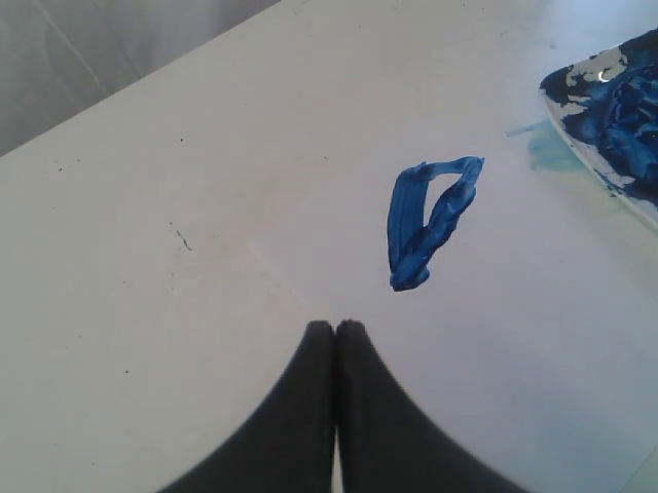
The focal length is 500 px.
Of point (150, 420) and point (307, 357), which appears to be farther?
point (150, 420)

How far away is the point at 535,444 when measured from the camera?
29.4 centimetres

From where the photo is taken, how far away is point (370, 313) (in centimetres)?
36.3

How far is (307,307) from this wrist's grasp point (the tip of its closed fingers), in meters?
0.261

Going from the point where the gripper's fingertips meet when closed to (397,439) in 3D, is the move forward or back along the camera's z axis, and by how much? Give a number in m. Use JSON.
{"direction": "back", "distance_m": 0.049}

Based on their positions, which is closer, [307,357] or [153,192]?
[307,357]

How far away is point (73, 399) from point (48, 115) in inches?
15.20

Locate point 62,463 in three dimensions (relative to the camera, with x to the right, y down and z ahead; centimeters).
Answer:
(-17.7, 16.1, 34.2)

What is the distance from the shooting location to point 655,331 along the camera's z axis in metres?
0.319

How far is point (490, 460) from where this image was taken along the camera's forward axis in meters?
0.294

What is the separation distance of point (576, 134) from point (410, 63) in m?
0.200

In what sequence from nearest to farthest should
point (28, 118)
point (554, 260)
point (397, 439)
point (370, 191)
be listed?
1. point (397, 439)
2. point (554, 260)
3. point (370, 191)
4. point (28, 118)

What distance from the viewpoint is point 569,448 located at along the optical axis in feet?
0.950

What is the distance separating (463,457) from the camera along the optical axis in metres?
0.067

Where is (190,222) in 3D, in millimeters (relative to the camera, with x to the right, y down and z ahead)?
(-123, -1, 458)

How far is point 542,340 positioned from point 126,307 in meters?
0.312

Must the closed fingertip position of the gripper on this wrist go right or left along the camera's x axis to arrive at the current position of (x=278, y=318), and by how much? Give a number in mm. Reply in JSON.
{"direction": "left", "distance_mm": 38}

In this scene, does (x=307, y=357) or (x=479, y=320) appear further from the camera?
(x=479, y=320)

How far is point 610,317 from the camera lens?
1.076 ft

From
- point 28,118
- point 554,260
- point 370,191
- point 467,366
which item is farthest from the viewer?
point 28,118

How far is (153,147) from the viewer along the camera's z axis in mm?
540

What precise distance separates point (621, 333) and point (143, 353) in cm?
33.0

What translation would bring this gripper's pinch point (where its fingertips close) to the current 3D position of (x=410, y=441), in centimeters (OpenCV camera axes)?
(1.0, -0.2, -4.9)

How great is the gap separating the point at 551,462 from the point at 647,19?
0.438 meters

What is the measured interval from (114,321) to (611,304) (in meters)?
0.362

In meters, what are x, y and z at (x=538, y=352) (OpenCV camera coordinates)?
(0.134, 0.082, 0.325)

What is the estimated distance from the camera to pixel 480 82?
490mm
